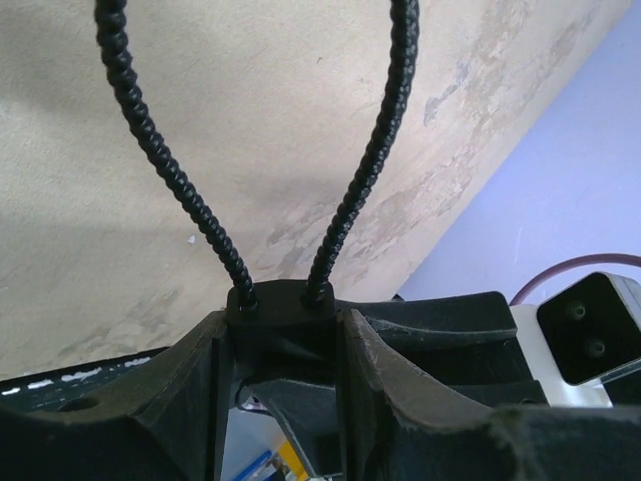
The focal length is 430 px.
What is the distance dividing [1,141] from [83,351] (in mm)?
144

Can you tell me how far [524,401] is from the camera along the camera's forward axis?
0.17 m

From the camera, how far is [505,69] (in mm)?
419

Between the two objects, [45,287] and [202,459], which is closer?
[202,459]

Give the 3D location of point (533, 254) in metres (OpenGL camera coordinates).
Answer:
(0.326, -0.021, -0.665)

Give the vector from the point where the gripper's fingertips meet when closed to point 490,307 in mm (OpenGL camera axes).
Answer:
(88, -4, -48)

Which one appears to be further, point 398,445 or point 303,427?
point 303,427

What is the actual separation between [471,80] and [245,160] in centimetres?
24.4

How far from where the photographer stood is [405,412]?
6.7 cm

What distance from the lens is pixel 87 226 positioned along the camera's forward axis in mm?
188

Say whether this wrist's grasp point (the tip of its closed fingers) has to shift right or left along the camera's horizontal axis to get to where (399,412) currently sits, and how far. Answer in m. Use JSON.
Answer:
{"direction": "right", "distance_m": 0.024}

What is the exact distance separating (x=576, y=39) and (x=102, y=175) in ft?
1.85

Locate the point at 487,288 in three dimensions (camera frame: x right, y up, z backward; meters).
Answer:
(0.267, -0.076, -0.694)

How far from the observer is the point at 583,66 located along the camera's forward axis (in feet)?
2.10

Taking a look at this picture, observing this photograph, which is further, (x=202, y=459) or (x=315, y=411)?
(x=315, y=411)

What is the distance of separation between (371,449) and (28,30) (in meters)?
0.15

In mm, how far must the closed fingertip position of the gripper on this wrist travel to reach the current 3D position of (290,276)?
235

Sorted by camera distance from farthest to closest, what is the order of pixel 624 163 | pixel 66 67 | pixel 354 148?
pixel 624 163, pixel 354 148, pixel 66 67

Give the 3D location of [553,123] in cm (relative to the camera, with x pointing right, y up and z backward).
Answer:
(35.2, 17.6, -65.7)

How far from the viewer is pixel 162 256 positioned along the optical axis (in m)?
0.24

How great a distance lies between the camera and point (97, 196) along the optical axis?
0.596 ft

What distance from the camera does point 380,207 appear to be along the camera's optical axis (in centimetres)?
42.6

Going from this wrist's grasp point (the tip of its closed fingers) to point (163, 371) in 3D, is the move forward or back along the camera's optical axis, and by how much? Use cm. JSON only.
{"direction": "back", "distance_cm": 5.9}

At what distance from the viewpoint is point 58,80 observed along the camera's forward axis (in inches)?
5.53

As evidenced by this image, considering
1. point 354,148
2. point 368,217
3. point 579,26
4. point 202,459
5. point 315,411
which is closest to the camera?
point 202,459

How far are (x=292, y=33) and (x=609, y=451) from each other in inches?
8.06

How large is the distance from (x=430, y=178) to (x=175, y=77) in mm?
350
